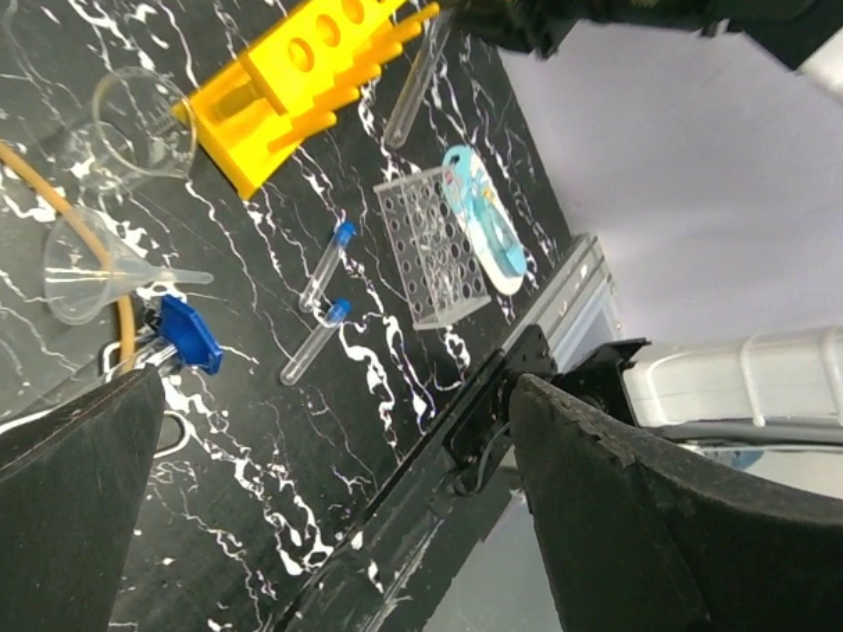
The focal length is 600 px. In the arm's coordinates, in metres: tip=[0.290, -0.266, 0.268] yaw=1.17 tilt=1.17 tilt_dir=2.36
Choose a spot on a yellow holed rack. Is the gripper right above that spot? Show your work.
Yellow holed rack: pixel (292, 100)
Where the gripper would land: (36, 388)
Offset right in the picture ~ 0.100 m
Offset up in the picture ~ 0.168 m
Picture right, in the arm's axes = (cos(yaw), sin(yaw)) = (cos(1.17), sin(1.17)) = (0.390, 0.921)
Picture up, in the arm's axes = (-sin(yaw), cos(yaw)) = (-0.921, 0.390)
Move = offset right * picture right + offset up * picture up = 0.100 * (0.390, 0.921) + 0.168 * (-0.921, 0.390) = (-0.116, 0.158) m
Target = tip + move = (0.290, -0.266) + (-0.116, 0.158) = (0.174, -0.108) m
Length of the move = sqrt((-0.116)**2 + 0.158**2) = 0.196 m
Lined up (within 0.02 m)? 0.196 >= 0.02, so no
